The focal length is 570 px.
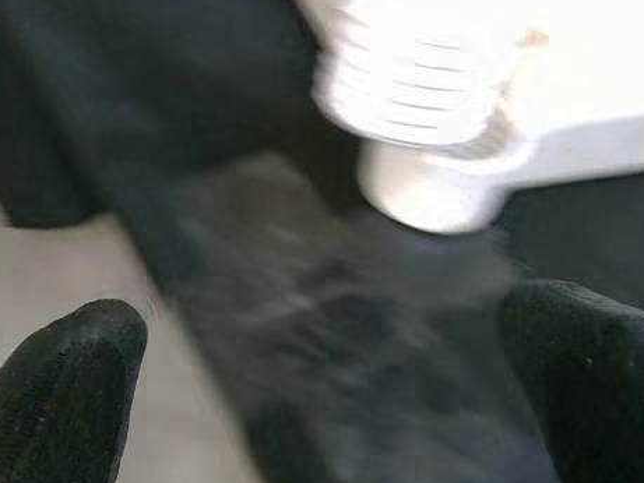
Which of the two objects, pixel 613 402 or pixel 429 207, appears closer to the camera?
pixel 613 402

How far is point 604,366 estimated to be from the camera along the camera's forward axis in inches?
2.94

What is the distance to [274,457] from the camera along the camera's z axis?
178 mm

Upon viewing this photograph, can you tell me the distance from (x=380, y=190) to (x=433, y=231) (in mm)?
26

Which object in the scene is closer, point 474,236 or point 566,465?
point 566,465

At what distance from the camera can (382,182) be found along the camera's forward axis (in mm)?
222

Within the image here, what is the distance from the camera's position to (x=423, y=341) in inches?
7.81

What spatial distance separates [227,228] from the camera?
0.22m

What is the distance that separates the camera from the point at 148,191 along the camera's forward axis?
0.746 ft

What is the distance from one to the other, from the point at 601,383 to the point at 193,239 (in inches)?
6.47

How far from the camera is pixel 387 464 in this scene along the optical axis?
171 mm

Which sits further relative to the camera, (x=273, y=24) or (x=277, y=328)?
(x=273, y=24)

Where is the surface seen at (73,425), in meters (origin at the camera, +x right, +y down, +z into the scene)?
(-0.031, 0.023, 0.068)

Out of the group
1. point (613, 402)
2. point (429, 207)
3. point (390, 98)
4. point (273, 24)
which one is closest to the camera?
point (613, 402)

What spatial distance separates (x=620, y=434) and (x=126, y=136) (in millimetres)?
225

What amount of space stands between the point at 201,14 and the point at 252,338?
7.81 inches

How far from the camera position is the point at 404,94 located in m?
0.16

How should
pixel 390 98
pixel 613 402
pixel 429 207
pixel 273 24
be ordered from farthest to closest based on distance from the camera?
pixel 273 24, pixel 429 207, pixel 390 98, pixel 613 402

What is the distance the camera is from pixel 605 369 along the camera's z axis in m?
0.07

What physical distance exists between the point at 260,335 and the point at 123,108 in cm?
13.4

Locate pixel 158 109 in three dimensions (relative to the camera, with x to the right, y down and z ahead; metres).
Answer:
(-0.075, -0.060, 0.259)

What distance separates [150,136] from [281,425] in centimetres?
14.0

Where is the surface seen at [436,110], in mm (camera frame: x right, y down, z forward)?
(31, -36, 159)
